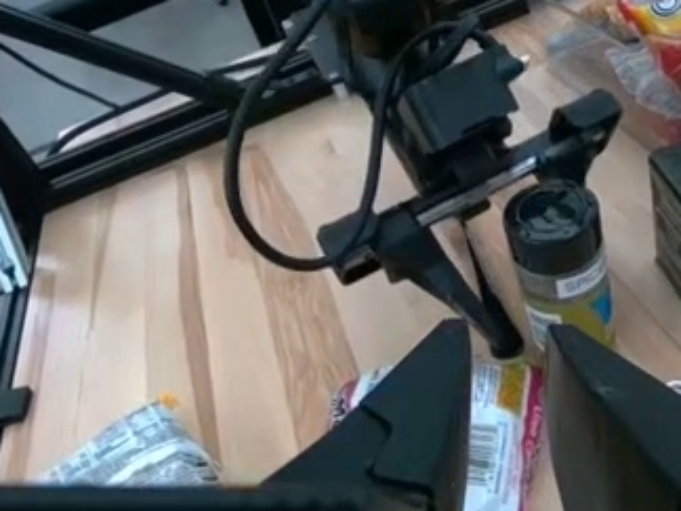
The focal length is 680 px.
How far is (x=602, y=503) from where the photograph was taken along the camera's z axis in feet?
0.245

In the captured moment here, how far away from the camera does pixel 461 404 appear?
85mm

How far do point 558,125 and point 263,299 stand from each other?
0.240 meters

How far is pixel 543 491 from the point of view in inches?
12.47

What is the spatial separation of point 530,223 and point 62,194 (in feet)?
1.741

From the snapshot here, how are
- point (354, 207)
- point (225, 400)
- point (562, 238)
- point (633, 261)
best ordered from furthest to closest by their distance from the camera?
point (354, 207) > point (225, 400) > point (633, 261) > point (562, 238)

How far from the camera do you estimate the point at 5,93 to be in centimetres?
315.6

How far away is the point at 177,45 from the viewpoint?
9.827 feet

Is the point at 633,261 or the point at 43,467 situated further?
the point at 43,467

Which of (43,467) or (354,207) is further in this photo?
(354,207)

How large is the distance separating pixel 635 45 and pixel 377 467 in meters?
0.446

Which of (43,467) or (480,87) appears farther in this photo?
(43,467)

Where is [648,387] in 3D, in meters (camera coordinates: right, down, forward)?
(0.036, 0.015, 0.075)

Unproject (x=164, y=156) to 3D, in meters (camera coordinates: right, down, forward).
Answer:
(-0.167, -0.096, 0.694)

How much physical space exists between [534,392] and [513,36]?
0.441 metres

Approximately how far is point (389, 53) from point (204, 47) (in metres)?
2.696

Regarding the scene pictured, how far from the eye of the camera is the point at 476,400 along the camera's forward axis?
32.1 cm

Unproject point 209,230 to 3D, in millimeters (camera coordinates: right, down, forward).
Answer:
(-105, -21, 582)

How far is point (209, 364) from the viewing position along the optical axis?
18.30 inches

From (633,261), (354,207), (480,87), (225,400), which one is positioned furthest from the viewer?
(354,207)

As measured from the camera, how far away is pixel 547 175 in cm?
36.4

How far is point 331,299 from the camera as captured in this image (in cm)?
47.0

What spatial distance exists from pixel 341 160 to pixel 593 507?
1.738 feet
